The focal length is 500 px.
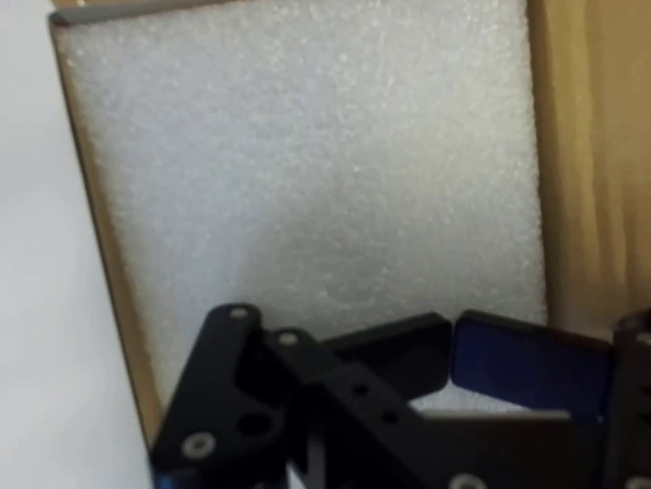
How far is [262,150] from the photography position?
0.14m

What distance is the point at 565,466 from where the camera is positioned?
0.08m

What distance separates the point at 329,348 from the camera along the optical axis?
0.12 meters

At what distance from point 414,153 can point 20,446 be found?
0.16 metres

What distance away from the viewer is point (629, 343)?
11.7cm

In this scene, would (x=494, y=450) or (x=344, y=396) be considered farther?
(x=344, y=396)

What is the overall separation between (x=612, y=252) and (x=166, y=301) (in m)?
0.13

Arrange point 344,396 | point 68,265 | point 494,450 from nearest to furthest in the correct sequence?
point 494,450
point 344,396
point 68,265

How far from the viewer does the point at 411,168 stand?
0.462 feet

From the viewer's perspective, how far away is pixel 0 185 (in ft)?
0.52

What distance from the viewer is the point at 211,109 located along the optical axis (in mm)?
134

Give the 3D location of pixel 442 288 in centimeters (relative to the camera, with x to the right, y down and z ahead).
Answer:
(3.5, 1.3, 14.7)

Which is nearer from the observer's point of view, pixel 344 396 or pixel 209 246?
pixel 344 396

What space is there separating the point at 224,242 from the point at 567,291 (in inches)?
4.02

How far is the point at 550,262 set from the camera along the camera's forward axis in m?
0.15

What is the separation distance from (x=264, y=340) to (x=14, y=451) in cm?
10.9

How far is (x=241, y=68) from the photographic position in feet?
0.43

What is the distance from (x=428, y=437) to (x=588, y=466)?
0.02 meters

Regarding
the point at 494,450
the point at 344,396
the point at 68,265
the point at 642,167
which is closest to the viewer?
the point at 494,450

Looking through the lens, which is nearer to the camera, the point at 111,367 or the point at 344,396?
the point at 344,396

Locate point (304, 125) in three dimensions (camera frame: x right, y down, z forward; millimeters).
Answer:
(-6, -33, 137)

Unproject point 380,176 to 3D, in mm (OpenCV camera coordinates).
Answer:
(16, -19, 141)

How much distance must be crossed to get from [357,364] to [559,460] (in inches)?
1.71
